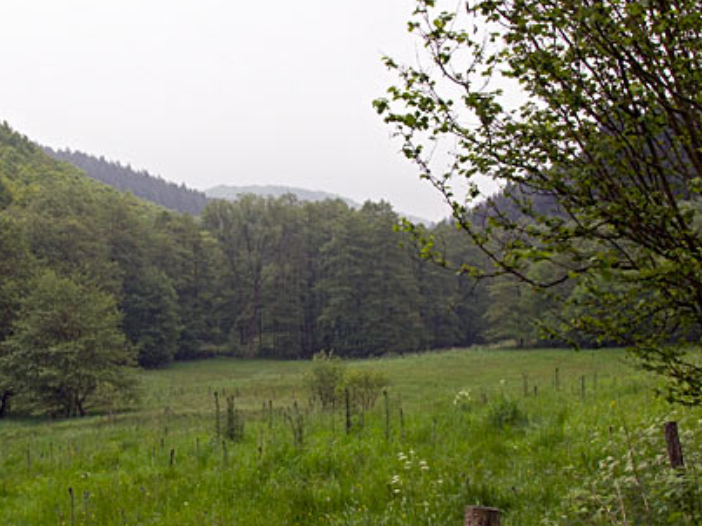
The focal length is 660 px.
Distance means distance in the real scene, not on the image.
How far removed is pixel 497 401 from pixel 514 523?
596 centimetres

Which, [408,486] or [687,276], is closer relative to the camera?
[687,276]

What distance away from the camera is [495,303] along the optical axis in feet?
205

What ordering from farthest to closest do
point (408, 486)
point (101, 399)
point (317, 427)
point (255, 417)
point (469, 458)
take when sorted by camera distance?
point (101, 399) → point (255, 417) → point (317, 427) → point (469, 458) → point (408, 486)

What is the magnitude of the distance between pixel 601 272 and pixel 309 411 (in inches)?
525

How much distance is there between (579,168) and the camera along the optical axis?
17.3 feet

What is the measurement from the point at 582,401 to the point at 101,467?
346 inches

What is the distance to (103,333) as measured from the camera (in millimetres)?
35714

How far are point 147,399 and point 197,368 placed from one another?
2876 centimetres

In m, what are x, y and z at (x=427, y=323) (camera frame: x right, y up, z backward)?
(8.76, -7.09, -77.96)

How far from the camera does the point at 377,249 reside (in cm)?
7409

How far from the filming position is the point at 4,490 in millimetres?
11088

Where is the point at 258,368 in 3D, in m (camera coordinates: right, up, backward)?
(-9.41, -10.69, -66.12)

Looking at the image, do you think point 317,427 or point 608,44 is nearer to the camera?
point 608,44

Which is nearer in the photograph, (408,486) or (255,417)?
(408,486)

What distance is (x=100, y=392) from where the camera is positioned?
35.1m

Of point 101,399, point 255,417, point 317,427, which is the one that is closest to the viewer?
point 317,427

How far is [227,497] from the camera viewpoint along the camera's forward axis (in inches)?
324

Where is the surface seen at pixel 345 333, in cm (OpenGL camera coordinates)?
(-73, -805, -7485)

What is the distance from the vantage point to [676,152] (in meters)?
5.41

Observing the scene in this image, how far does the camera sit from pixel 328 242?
254 feet

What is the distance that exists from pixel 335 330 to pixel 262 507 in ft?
226

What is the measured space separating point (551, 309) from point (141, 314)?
69.3 meters
